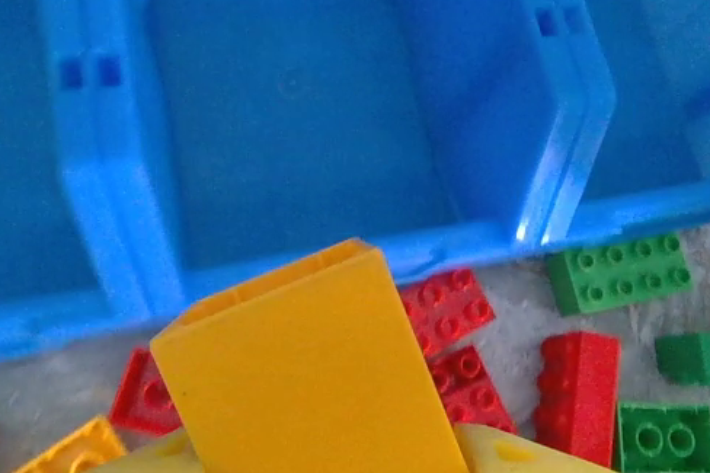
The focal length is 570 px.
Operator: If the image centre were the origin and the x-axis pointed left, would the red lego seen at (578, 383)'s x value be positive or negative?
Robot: Negative.
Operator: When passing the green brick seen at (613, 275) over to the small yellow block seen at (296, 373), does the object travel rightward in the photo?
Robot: No.
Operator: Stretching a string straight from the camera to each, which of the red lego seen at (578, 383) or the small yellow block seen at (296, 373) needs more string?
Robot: The red lego.
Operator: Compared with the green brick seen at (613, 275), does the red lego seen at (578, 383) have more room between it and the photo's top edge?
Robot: Yes.
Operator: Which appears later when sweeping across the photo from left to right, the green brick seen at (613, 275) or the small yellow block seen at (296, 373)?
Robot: The green brick.
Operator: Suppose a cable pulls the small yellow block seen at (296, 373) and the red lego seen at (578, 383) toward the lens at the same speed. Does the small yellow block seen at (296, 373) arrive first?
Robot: Yes.
